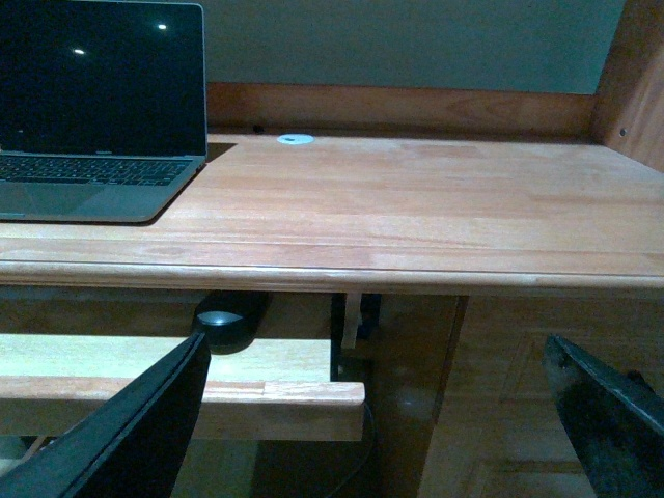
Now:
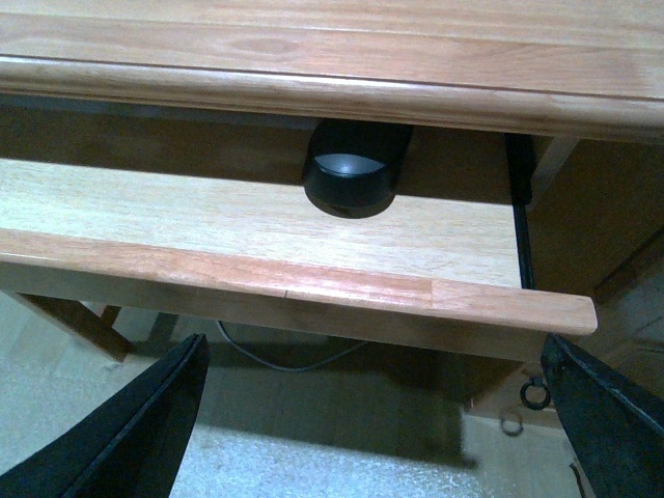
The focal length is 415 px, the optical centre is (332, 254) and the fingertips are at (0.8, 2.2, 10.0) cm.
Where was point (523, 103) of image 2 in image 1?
[309, 274]
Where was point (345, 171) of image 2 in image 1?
[217, 322]
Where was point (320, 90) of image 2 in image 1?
[197, 273]
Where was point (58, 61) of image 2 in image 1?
[33, 262]
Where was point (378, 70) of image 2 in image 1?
[231, 261]
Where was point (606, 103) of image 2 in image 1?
[353, 272]
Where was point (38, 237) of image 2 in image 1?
out of view
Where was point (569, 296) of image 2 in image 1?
[350, 383]
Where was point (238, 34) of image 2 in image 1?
[151, 245]
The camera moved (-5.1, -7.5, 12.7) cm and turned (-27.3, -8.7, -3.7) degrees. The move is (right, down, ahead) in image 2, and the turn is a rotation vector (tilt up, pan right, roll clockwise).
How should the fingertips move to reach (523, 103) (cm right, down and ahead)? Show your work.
Same point in image 1: (309, 274)
Lens distortion: small
Without the rotation = (309, 274) rotated by (27.3, 8.7, 3.7) degrees = (380, 64)
Disparity in x = 380 - 523 = -143 px
Pixels from centre = 380 - 332 = 48 px
Depth = (focal length * move right - pixels from centre * move ahead) / disparity = (415 * (-5.1) - 48 * 12.7) / (-143) = (-2116.5 - 609.6) / (-143) = -2726.1 / (-143) = 19.1 cm
Right of the camera = (x - centre x) * depth / focal length = (523 - 332) * 19.1 / 415 = 8.8 cm
Down from the camera = (y - centre y) * depth / focal length = (103 - 254) * 19.1 / 415 = -6.9 cm
Offset = (right, down, depth) - fingertips = (8.8, -6.9, 19.1) - (0.8, 2.2, 10.0) = (8.0, -9.1, 9.1) cm
Between the fingers? no
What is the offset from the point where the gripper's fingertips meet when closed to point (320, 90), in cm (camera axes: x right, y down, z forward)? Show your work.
Same point in image 1: (197, 273)
Lens distortion: small
Without the rotation = (197, 273) rotated by (27.3, 8.7, 3.7) degrees = (261, 59)
Disparity in x = 261 - 320 = -59 px
Pixels from centre = 261 - 332 = -71 px
Depth = (focal length * move right - pixels from centre * move ahead) / disparity = (415 * (-5.1) - (-71) * 12.7) / (-59) = (-2116.5 - (-901.7)) / (-59) = -1214.8 / (-59) = 20.6 cm
Right of the camera = (x - centre x) * depth / focal length = (320 - 332) * 20.6 / 415 = -0.6 cm
Down from the camera = (y - centre y) * depth / focal length = (90 - 254) * 20.6 / 415 = -8.1 cm
Offset = (right, down, depth) - fingertips = (-0.6, -8.1, 20.6) - (0.8, 2.2, 10.0) = (-1.4, -10.3, 10.6) cm
Between the fingers? no
